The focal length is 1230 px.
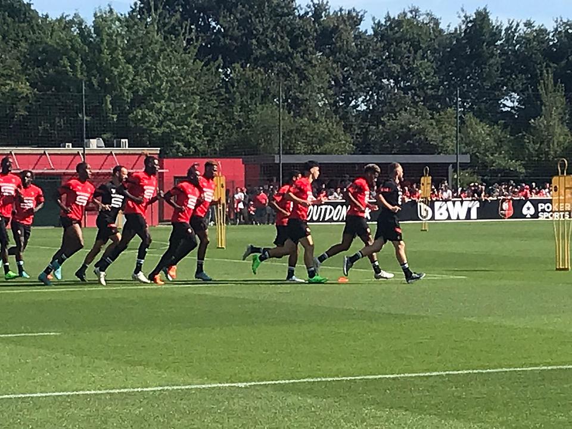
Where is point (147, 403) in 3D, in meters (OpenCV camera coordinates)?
(-0.98, 1.34, 8.66)

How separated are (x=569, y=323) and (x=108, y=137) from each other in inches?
2255

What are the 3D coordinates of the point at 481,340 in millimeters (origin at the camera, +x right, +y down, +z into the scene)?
(1946, 1256, 12219)

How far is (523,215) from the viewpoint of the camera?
5775 cm

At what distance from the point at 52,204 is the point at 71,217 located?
34.2m

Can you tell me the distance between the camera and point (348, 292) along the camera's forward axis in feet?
59.0

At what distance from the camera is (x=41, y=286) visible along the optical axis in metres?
19.5

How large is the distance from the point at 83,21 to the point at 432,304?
213 ft

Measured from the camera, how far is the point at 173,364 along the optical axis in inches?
417

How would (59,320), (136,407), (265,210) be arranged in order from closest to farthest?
(136,407) < (59,320) < (265,210)

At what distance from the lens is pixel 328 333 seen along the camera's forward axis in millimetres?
12875

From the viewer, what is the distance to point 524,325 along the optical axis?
1355 centimetres

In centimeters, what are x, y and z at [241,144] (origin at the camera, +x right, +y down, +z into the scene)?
(-270, -425, 7444)

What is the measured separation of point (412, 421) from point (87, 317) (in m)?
7.45

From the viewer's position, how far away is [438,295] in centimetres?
1733

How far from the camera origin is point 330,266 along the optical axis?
24719 millimetres

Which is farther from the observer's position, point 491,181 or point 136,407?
point 491,181

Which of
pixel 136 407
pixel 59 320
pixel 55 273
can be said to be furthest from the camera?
pixel 55 273

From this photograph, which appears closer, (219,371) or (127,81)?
(219,371)

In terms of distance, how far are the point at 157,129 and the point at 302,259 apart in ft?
149

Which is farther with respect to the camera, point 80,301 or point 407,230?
point 407,230

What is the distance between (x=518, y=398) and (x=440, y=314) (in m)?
5.96

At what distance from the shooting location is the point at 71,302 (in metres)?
16.7
